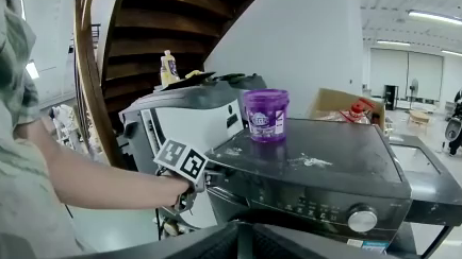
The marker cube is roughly 5.9cm across.
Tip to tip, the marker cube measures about 10.0cm.
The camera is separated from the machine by 40.7cm.
